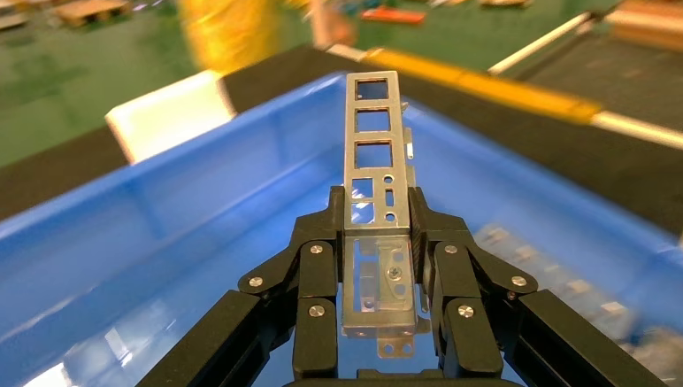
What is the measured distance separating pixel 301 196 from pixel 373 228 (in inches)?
7.64

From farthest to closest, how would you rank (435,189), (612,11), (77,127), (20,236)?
(77,127)
(612,11)
(435,189)
(20,236)

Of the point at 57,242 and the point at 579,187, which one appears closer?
the point at 57,242

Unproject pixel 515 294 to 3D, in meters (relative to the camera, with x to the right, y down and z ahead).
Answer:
(0.047, 0.027, 0.101)

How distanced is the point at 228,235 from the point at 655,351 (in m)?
0.299

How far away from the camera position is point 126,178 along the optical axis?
25.5 cm

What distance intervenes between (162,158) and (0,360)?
152 millimetres

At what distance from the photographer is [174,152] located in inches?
10.80

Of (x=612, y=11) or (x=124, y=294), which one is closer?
(x=124, y=294)

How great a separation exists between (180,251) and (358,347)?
0.151m

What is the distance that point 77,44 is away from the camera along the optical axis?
3189mm

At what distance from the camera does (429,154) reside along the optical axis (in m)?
0.324

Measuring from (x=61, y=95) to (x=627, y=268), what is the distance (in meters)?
3.292

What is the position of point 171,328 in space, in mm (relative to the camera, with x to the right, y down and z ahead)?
(-111, 88, 252)

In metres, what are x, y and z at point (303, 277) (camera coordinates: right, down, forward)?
(-0.011, 0.024, 0.110)

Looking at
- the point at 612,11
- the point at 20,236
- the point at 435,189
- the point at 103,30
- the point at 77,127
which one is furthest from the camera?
the point at 103,30

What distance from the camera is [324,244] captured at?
0.409ft

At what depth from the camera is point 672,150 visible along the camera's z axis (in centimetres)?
40.4

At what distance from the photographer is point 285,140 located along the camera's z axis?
33.7cm

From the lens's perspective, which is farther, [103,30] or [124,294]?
[103,30]

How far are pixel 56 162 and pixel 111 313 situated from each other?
26.9cm

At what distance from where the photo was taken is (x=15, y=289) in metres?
0.236

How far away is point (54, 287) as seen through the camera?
0.828 ft
